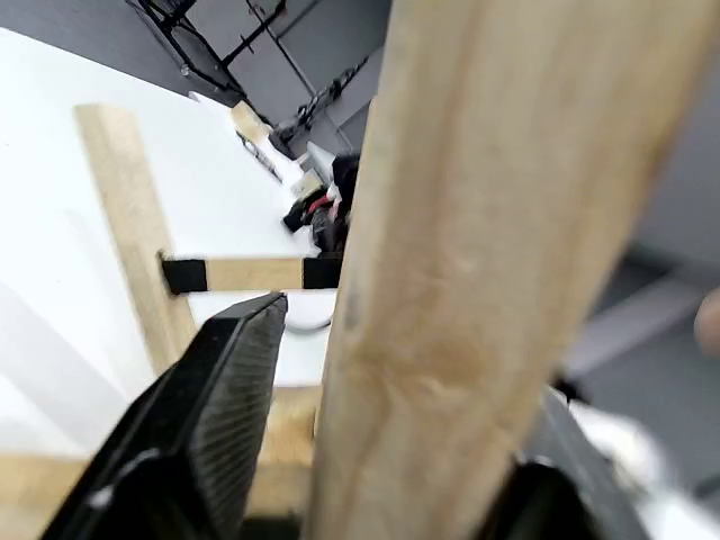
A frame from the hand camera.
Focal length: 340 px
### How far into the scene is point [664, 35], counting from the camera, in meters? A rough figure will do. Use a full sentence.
From the lens, point [664, 35] is about 0.04 m away.

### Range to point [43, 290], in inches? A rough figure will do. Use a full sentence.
The camera is separated from point [43, 290] by 9 in.

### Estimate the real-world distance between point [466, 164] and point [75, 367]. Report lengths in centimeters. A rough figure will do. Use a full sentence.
The vector from point [466, 164] to point [75, 367] has a length of 27 cm.

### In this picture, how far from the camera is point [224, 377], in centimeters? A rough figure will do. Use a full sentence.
Relative to the camera, point [224, 377] sits at a depth of 6 cm.

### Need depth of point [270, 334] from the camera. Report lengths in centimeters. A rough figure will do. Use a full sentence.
The depth of point [270, 334] is 9 cm.

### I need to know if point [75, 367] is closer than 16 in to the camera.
Yep

